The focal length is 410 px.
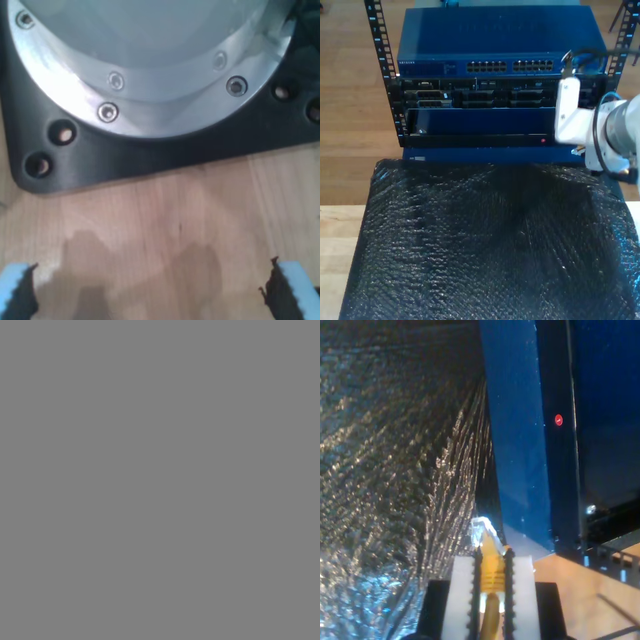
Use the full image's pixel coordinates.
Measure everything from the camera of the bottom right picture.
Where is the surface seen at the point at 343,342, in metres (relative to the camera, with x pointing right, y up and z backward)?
(-0.086, 0.087, -0.261)

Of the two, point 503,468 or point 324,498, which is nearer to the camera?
point 324,498

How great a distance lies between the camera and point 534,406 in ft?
1.304

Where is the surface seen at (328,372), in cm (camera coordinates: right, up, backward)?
(-9.4, 6.7, -25.8)

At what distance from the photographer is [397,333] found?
279 mm

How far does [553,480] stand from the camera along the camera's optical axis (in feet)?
1.345

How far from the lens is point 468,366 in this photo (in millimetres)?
313

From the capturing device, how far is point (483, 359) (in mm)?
319

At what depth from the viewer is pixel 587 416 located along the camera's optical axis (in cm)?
38.6

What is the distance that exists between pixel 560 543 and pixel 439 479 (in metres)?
0.179

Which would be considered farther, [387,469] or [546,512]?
[546,512]

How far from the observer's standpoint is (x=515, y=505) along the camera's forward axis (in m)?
0.401

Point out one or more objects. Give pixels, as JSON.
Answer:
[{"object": "clear plug", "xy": [482, 527]}, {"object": "cable", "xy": [491, 570]}]

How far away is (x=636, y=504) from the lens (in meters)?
0.457

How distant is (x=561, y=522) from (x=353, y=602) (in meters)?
0.222

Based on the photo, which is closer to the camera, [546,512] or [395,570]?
[395,570]

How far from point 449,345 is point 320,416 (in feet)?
0.348

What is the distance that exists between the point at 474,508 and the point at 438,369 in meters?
0.108
